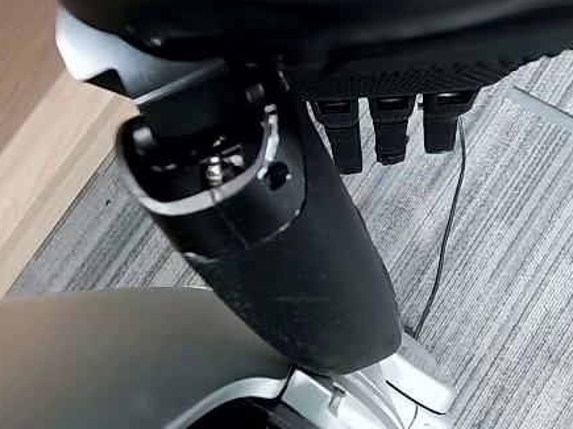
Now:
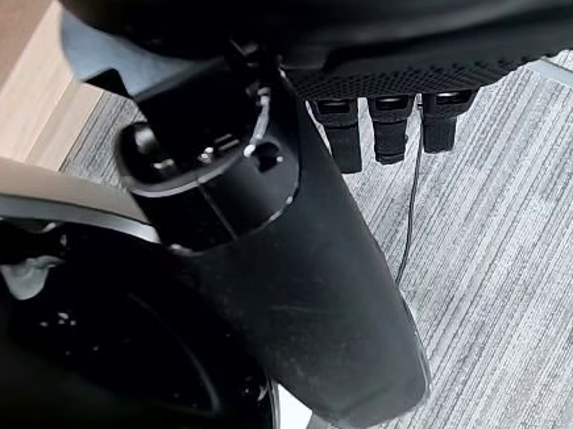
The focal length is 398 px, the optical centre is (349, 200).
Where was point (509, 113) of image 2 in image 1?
[543, 172]
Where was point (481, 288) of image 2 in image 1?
[503, 350]
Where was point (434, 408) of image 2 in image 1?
out of view
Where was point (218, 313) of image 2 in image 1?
on the gripper
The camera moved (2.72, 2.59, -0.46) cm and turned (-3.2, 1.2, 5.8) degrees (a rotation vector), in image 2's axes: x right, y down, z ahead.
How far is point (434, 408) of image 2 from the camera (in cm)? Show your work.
Match in image 1: out of view, so can't triangulate
Depth by eye ≈ 50.3 cm
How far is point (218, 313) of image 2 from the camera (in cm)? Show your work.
Match in image 1: it moves with the camera, so can't triangulate
Depth by eye ≈ 8.3 cm
